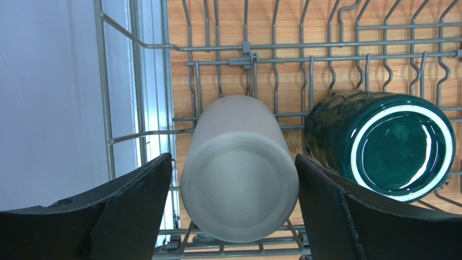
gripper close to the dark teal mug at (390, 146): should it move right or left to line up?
Right
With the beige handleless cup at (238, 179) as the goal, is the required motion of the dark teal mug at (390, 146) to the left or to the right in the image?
Left
